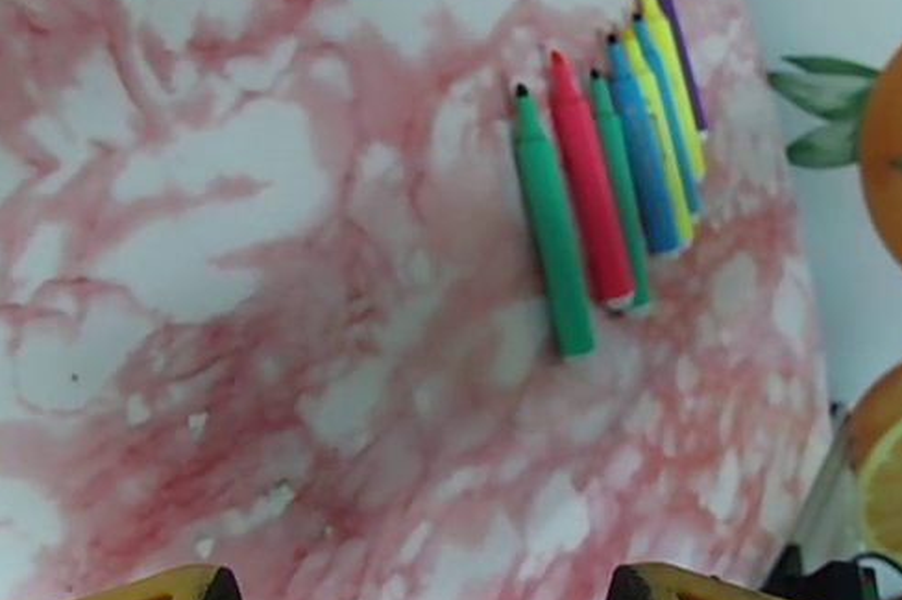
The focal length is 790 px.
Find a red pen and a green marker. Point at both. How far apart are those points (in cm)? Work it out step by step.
Red pen: at (609, 261), depth ≈ 35.8 cm
Green marker: at (609, 128), depth ≈ 37.4 cm
Offset in the image plane ≈ 6.4 cm
Depth offset = 37.4 − 35.8 = 1.6 cm
Distance = √(offset in the image plane² + depth offset²) = √(6.4² + 1.6²) = 6.6 cm
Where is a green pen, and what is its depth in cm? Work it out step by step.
Pixel: (542, 180)
Opposite edges: (520, 85), (580, 355)
Span in pixels = √((580 − 520)² + (355 − 85)²) = 277 px
Real span ≈ 11.9 cm
Depth = focal length × real span / span in pixels = 790 × 11.9 / 277 = 33.9 cm
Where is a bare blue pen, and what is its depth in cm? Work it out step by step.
Pixel: (649, 183)
Opposite edges: (615, 35), (667, 254)
Span in pixels = √((667 − 615)² + (254 − 35)²) = 225 px
Real span ≈ 11.9 cm
Depth = focal length × real span / span in pixels = 790 × 11.9 / 225 = 41.8 cm
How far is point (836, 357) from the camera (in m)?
0.684
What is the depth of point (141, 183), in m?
0.210
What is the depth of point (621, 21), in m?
0.423
